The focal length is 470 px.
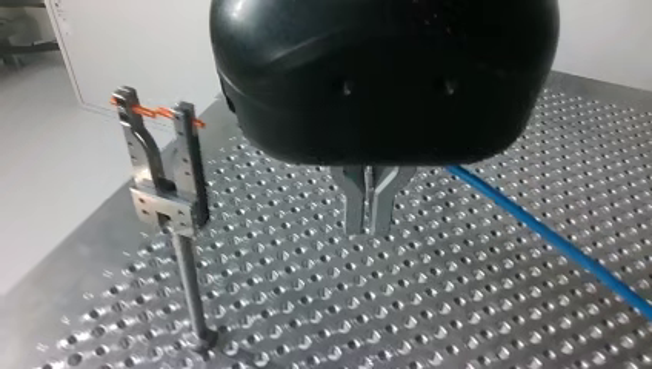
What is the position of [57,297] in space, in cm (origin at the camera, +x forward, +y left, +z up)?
(30.7, 17.8, -6.7)

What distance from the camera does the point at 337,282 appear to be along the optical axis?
1.098 feet

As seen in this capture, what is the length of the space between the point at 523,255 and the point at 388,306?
0.12 metres

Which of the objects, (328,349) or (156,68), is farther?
(156,68)

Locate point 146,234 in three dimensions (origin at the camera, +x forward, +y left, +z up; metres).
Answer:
(0.355, 0.139, -0.030)

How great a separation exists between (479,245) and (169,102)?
139.3cm

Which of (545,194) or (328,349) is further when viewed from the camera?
(545,194)

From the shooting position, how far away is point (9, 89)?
1.77 metres

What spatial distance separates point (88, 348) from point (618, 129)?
1.833ft

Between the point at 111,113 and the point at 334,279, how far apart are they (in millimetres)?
1602

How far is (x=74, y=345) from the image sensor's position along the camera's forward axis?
0.930ft

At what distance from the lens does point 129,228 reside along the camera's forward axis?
0.36m

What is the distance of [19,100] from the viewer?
172.7 cm

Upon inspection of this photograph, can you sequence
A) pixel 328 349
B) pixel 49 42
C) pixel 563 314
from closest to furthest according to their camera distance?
pixel 328 349, pixel 563 314, pixel 49 42

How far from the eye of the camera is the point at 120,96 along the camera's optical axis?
18.3 centimetres

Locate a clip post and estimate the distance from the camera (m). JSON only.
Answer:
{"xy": [165, 191], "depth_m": 0.209}

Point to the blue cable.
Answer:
(554, 237)

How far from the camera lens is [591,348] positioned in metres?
0.31

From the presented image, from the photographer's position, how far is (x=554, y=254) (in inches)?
14.68
